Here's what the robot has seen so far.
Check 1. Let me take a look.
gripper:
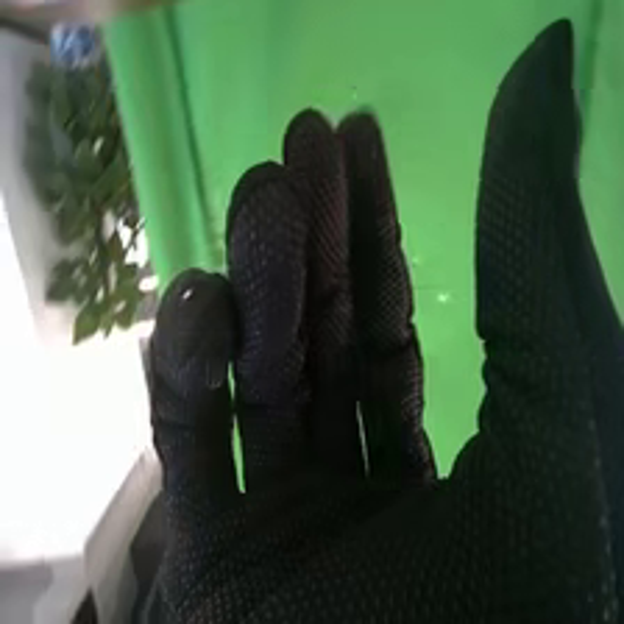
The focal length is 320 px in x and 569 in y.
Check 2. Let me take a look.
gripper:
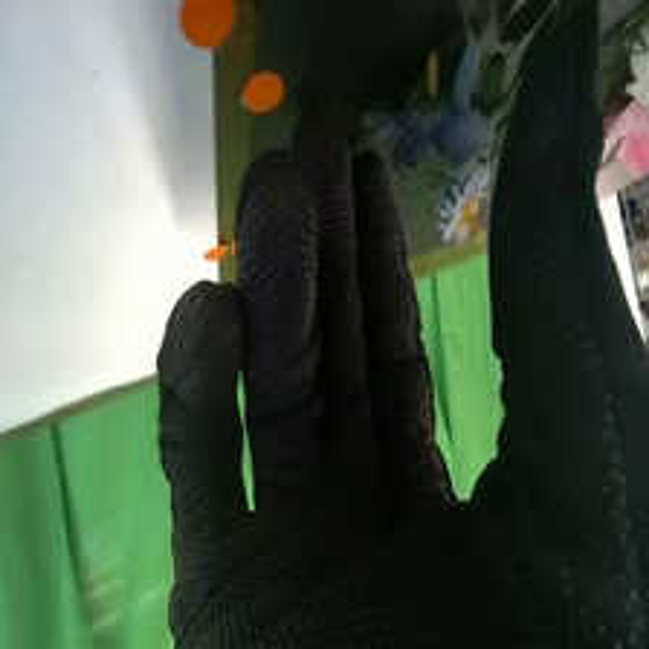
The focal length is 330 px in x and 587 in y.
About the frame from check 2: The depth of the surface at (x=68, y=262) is 0.14 m.
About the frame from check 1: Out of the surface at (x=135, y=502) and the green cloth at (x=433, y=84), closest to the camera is the green cloth at (x=433, y=84).
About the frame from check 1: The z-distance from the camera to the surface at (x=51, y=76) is 2.42 m.
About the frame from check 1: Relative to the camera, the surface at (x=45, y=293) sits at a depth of 2.51 m.
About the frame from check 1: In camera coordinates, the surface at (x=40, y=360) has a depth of 2.46 m.
